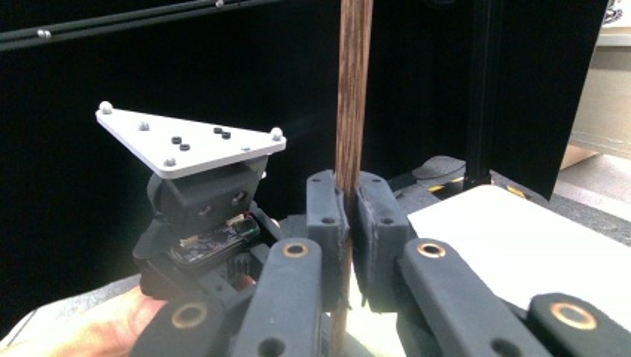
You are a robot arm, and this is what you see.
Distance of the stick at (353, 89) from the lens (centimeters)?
9.1 cm.
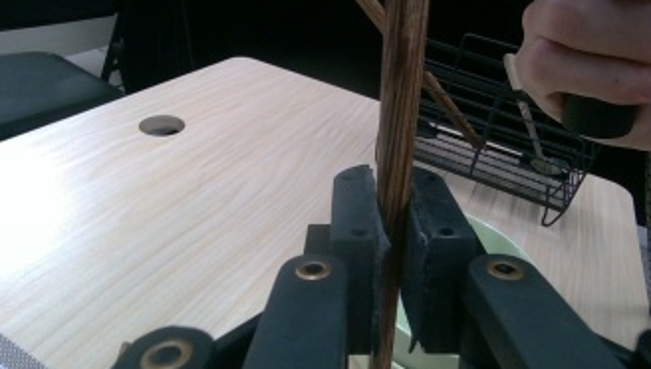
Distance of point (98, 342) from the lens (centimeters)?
27.5 cm.
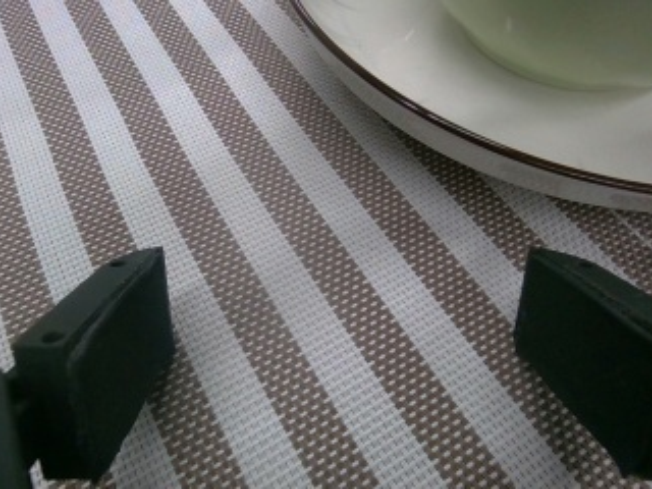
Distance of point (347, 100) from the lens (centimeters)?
13.9 cm.
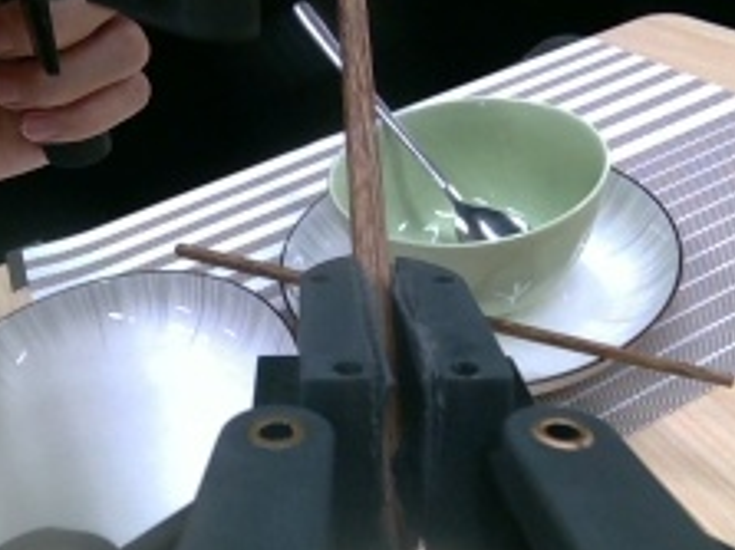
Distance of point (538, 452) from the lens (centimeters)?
7.0 cm.
